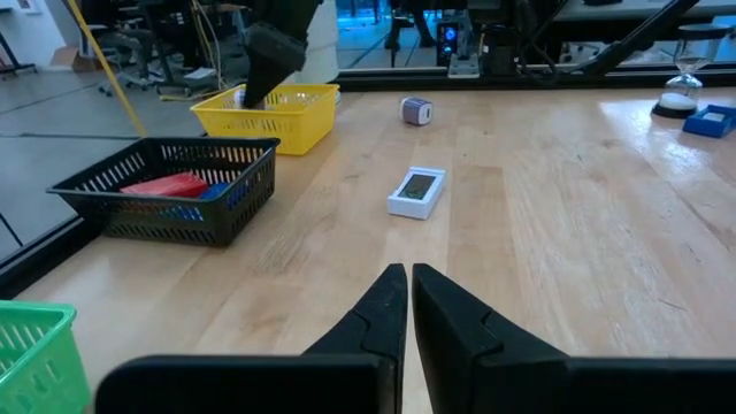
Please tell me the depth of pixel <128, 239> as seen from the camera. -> 31.4 cm
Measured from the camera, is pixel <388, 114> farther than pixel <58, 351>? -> Yes
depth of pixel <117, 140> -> 266.8 cm
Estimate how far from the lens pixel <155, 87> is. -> 352.8 cm
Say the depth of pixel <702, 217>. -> 28.6 cm
